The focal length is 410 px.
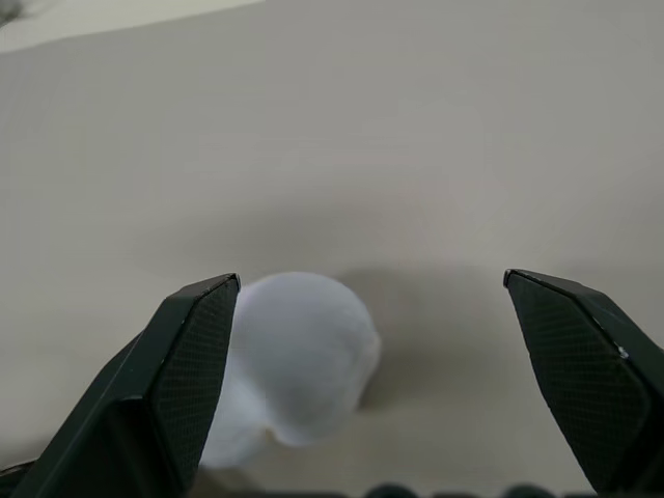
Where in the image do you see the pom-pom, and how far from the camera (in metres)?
(295, 358), 0.104 metres

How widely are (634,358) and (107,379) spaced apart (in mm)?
81

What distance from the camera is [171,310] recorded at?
75mm

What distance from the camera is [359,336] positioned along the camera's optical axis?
0.109m

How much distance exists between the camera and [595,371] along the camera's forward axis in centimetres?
6.9

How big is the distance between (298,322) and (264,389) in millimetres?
19

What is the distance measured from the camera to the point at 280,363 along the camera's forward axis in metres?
0.103

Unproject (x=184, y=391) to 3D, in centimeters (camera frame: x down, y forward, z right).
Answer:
(2.4, 6.9, -2.4)

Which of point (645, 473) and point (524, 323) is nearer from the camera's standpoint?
point (645, 473)

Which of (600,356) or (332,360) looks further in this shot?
(332,360)

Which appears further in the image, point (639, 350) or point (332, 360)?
point (332, 360)

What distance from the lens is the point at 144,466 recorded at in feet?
0.205

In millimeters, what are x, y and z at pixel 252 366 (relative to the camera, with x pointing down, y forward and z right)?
(30, 104, -19)

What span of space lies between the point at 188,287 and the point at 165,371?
1.13 inches

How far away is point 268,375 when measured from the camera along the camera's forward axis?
4.07 inches

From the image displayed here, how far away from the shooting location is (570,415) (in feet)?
0.252

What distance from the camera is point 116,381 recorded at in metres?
0.061
